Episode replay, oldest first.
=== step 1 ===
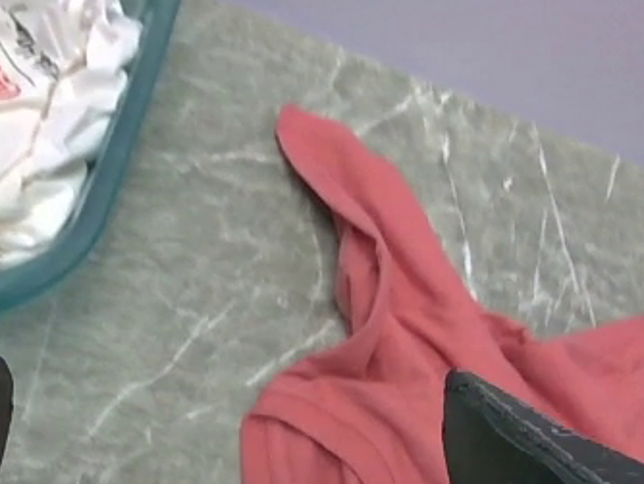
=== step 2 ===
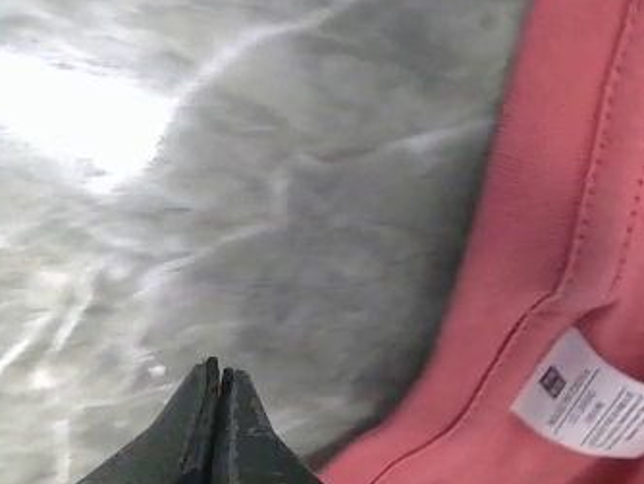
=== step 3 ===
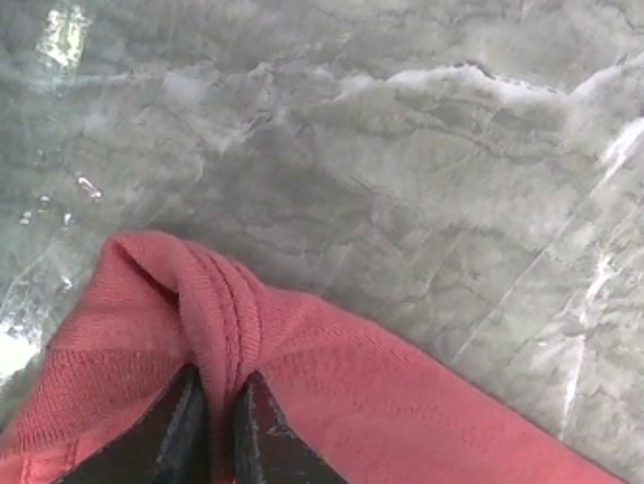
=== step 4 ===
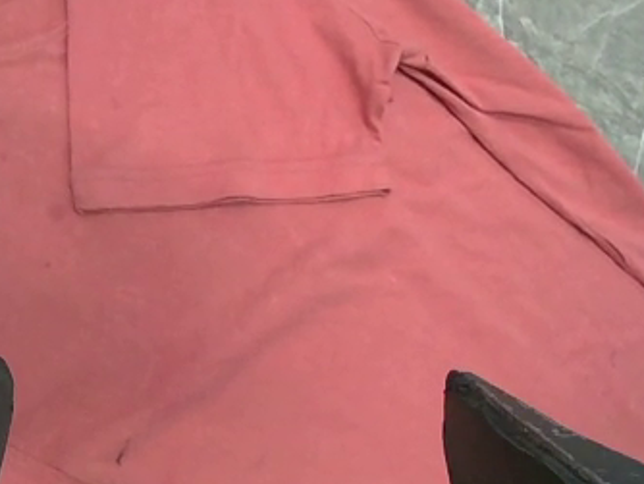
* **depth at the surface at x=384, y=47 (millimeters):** 478
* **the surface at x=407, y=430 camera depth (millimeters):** 436
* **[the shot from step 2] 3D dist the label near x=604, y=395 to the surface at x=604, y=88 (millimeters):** 63
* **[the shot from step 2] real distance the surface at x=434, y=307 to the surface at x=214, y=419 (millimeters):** 67
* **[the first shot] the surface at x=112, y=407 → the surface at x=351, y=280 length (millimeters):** 178
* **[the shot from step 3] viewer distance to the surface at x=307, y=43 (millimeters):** 158
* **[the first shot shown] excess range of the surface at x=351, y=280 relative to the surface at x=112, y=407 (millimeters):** 93
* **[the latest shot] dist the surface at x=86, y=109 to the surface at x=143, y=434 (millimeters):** 154
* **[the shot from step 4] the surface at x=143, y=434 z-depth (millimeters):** 337
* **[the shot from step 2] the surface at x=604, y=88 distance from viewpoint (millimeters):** 141
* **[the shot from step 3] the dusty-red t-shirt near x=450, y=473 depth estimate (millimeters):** 179
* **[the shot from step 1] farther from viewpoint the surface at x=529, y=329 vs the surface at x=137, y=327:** surface at x=529, y=329
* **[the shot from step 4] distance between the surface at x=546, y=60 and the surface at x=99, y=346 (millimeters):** 410
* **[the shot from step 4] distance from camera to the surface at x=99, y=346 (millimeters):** 333
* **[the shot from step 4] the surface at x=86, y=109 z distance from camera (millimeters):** 350
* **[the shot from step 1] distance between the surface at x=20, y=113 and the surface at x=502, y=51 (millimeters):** 410
